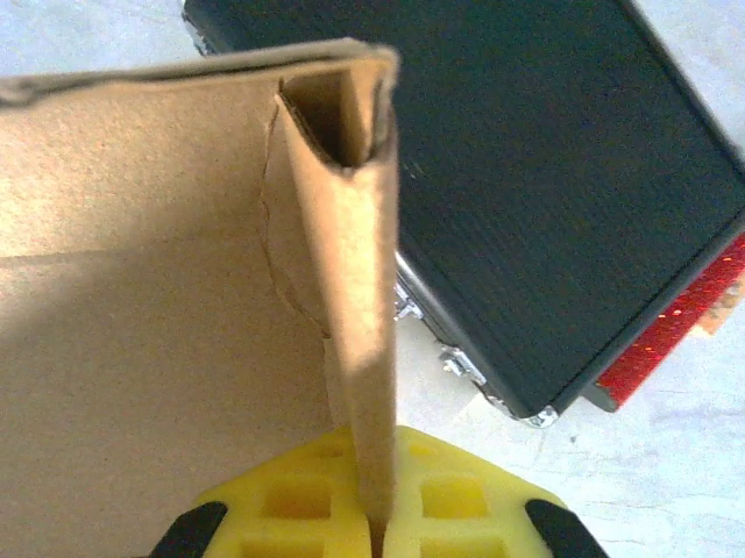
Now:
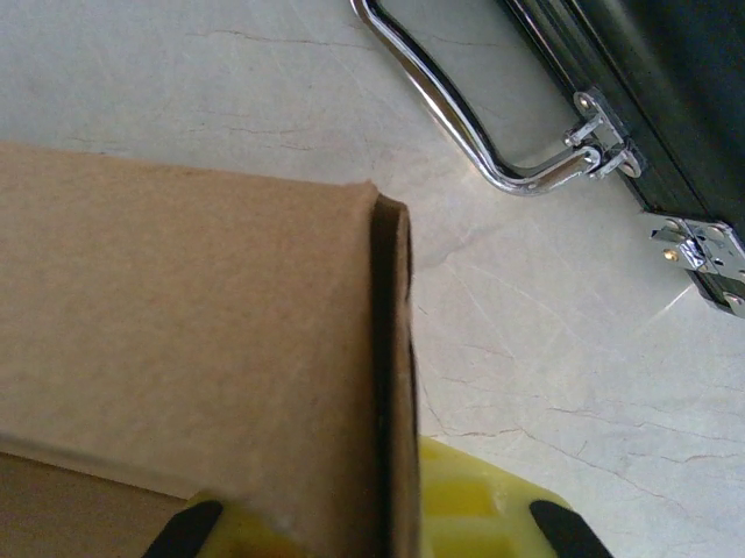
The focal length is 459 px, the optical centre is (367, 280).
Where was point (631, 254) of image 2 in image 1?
[439, 368]
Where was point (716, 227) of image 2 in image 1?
[456, 350]
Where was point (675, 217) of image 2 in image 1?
[445, 345]
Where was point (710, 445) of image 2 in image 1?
hidden
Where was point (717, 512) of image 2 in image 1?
out of view
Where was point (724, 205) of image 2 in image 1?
[454, 338]
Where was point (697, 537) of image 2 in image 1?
out of view
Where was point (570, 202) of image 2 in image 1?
[397, 334]
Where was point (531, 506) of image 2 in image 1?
on the gripper
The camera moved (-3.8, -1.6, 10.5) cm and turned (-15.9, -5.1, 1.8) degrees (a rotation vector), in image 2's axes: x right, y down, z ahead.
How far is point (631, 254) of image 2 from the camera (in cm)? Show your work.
Match in image 1: (439, 368)
Lens distortion: small
With the camera's turn undone = (439, 368) rotated by (15.9, 5.1, -1.8) degrees = (481, 237)
Disparity in x = 481 − 631 = -150 px
Pixels from centre = 481 − 367 = 114 px
Depth = (focal length × move right − pixels from centre × move ahead) / disparity = (459 × (-3.8) − 114 × 10.5) / (-150) = (-1744.2 − 1197) / (-150) = -2941.2 / (-150) = 19.6 cm
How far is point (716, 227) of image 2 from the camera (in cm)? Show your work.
Match in image 1: (456, 350)
Lens distortion: small
With the camera's turn undone = (456, 350) rotated by (15.9, 5.1, -1.8) degrees = (499, 218)
Disparity in x = 499 − 716 = -217 px
Pixels from centre = 499 − 367 = 132 px
Depth = (focal length × move right − pixels from centre × move ahead) / disparity = (459 × (-3.8) − 132 × 10.5) / (-217) = (-1744.2 − 1386) / (-217) = -3130.2 / (-217) = 14.4 cm
